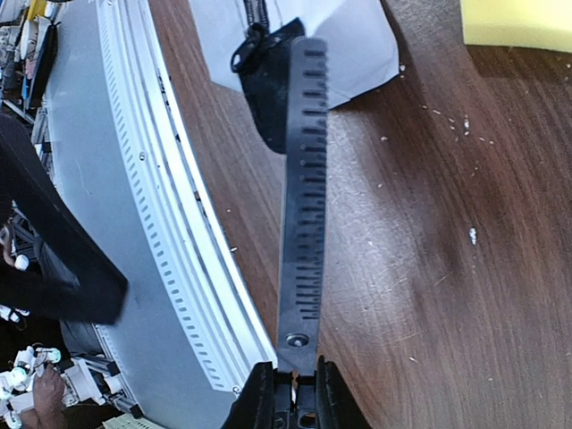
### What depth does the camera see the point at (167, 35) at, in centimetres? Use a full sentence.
The camera sees the point at (167, 35) at a depth of 26.5 centimetres.

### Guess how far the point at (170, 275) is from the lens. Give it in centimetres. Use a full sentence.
Seen from the camera, the point at (170, 275) lies at a depth of 31.6 centimetres.

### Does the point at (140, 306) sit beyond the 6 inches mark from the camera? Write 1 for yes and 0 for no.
1

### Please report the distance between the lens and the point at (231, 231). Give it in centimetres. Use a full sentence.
The camera is separated from the point at (231, 231) by 25.2 centimetres.

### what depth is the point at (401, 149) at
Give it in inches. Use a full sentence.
In this image, the depth of the point at (401, 149) is roughly 6.5 inches.

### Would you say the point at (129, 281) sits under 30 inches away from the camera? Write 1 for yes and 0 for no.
1

